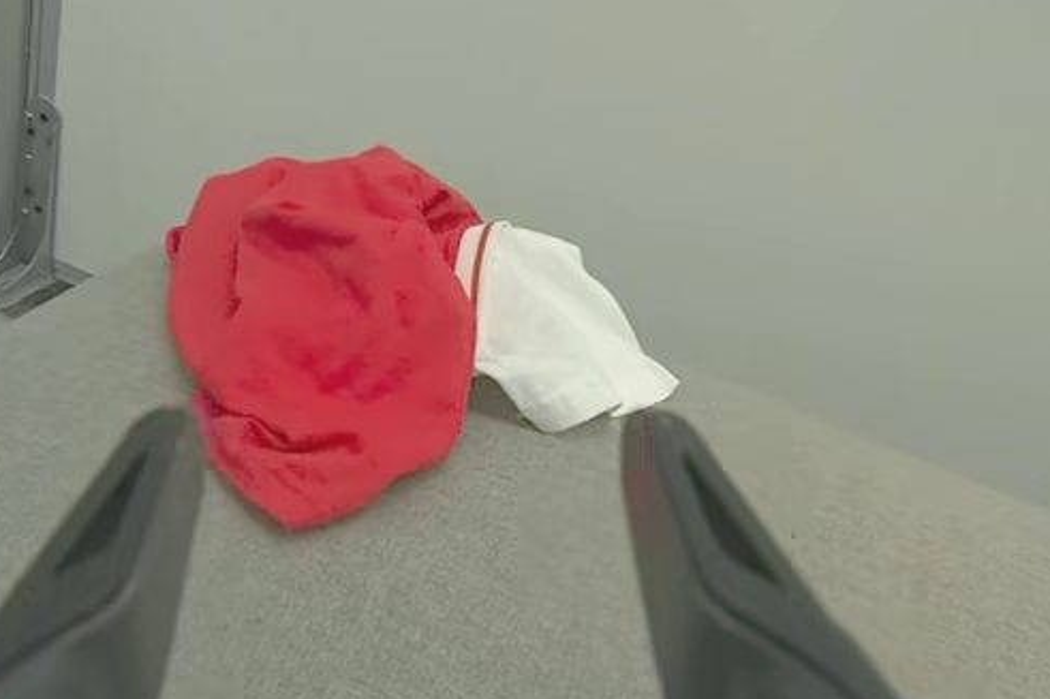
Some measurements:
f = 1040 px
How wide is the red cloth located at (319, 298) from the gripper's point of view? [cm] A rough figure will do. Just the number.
11
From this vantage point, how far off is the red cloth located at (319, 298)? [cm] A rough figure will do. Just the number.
40
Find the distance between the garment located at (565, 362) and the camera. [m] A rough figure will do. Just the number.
0.43
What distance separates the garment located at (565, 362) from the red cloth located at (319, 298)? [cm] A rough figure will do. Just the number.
11
